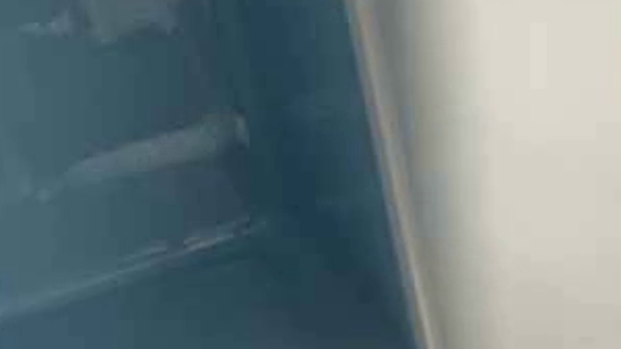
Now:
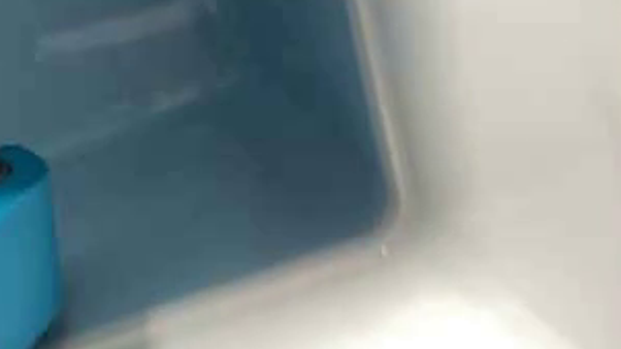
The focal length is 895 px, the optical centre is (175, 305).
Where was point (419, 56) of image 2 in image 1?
[453, 247]
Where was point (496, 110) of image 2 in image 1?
[528, 321]
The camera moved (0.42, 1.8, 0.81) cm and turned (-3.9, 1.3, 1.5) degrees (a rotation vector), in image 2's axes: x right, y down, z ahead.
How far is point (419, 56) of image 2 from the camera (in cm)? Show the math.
In image 1: (453, 247)
Lens distortion: small
Without the rotation = (453, 247) rotated by (3.9, -1.3, -1.5) degrees = (430, 179)
Shift in y = 179 - 56 = 123 px
Pixels from centre = 179 - 305 = -126 px
Depth = (focal length * move down - pixels from centre * move ahead) / shift = (895 * 1.8 - (-126) * 0.81) / 123 = (1611 - (-102.06)) / 123 = 1713.06 / 123 = 13.9 cm
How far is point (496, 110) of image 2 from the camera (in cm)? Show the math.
In image 1: (528, 321)
Lens distortion: small
Without the rotation = (528, 321) rotated by (3.9, -1.3, -1.5) degrees = (505, 251)
Shift in y = 251 - 110 = 141 px
Pixels from centre = 251 - 305 = -54 px
Depth = (focal length * move down - pixels from centre * move ahead) / shift = (895 * 1.8 - (-54) * 0.81) / 141 = (1611 - (-43.74)) / 141 = 1654.74 / 141 = 11.7 cm
